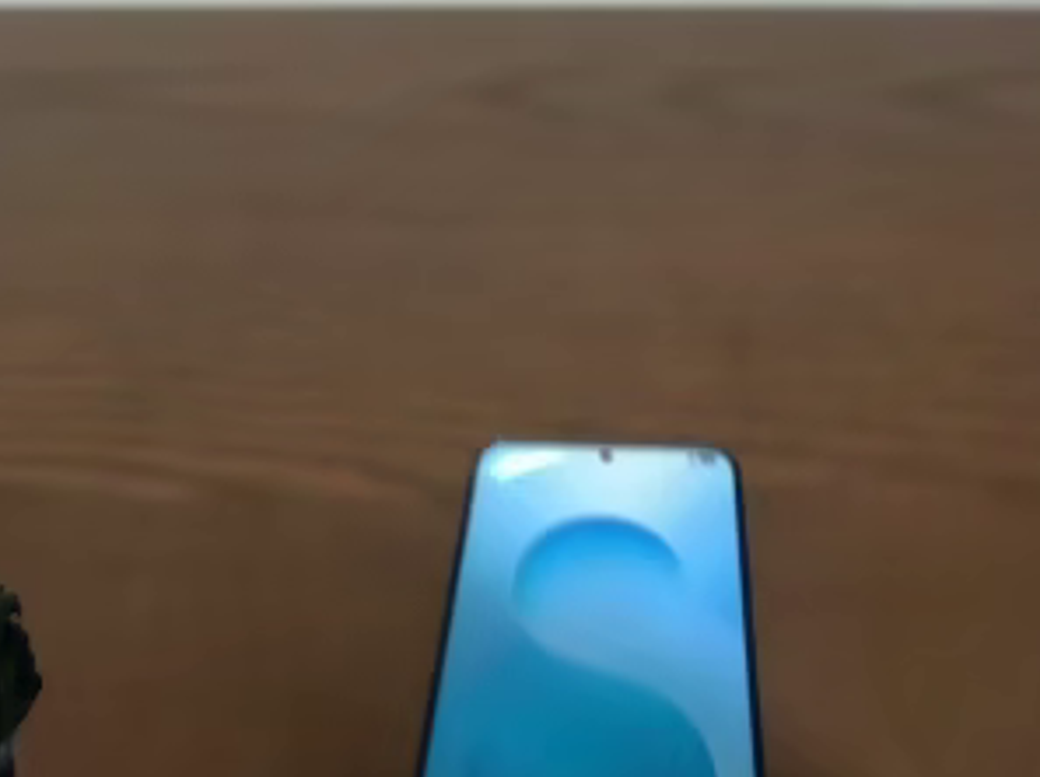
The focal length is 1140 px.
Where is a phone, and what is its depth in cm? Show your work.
Pixel: (590, 740)
Opposite edges: (442, 654), (751, 654)
Apparent span = 751 - 442 = 309 px
Real span ≈ 7.2 cm
Depth = focal length · real span / apparent span = 1140 · 7.2 / 309 = 26.6 cm
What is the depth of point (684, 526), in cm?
29.7
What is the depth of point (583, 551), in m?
0.29
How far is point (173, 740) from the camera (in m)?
0.26
